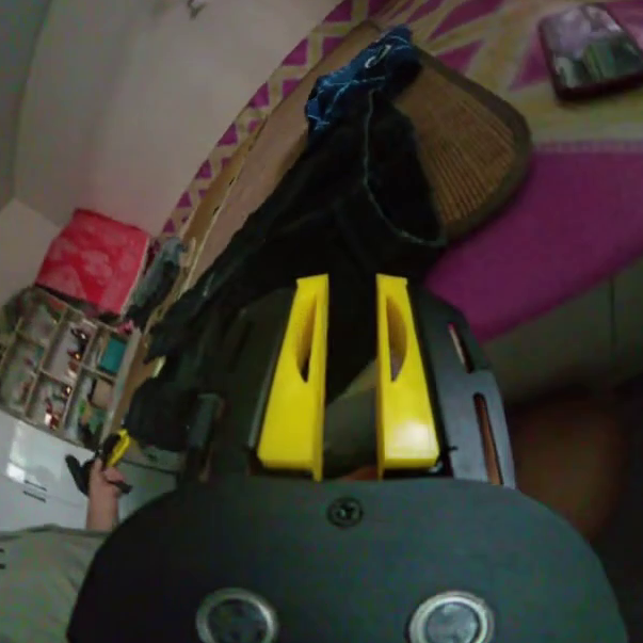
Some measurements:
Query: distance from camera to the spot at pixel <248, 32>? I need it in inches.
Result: 56 inches
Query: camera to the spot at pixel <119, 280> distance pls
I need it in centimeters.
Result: 282 centimeters
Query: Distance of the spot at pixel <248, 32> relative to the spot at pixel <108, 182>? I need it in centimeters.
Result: 210 centimeters
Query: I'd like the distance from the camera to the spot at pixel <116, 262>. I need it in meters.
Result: 2.84 meters
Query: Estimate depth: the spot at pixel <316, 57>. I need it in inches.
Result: 62 inches
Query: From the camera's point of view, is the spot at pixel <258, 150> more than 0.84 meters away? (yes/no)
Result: yes
